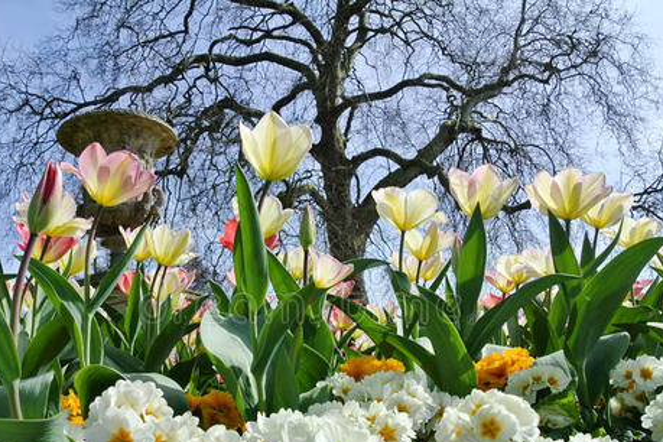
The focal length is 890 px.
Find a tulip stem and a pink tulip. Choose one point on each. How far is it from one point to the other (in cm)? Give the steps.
Tulip stem: at (88, 291), depth ≈ 102.1 cm
Pink tulip: at (110, 175), depth ≈ 97.5 cm
Gap in the image plane ≈ 13.1 cm
Depth gap = 102.1 − 97.5 = 4.6 cm
Distance = √(gap in the image plane² + depth gap²) = √(13.1² + 4.6²) = 13.9 cm
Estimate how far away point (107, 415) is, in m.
0.723
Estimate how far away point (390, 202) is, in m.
1.224
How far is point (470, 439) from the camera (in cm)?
84.1
